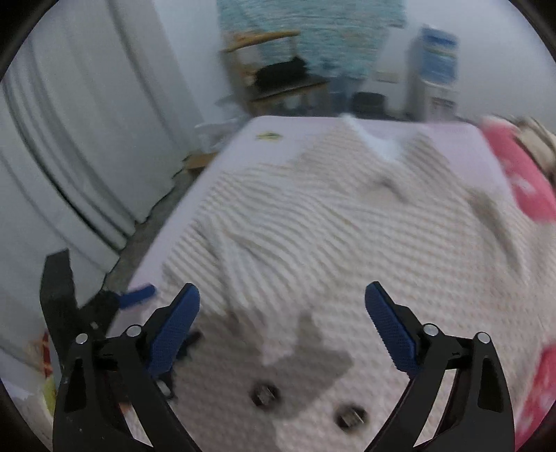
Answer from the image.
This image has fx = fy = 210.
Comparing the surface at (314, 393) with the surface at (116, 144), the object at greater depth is the surface at (116, 144).
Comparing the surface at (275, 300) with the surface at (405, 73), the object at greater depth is the surface at (405, 73).
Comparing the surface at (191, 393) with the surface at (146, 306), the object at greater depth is the surface at (146, 306).
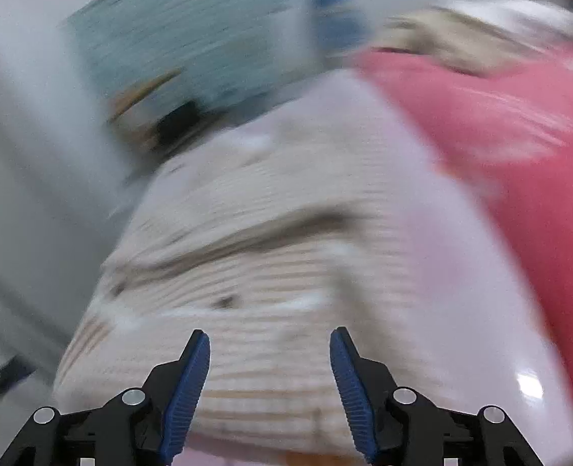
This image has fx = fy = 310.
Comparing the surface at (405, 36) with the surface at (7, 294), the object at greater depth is the surface at (7, 294).
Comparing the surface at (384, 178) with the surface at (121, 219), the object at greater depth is the surface at (121, 219).
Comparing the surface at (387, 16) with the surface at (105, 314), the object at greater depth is the surface at (387, 16).
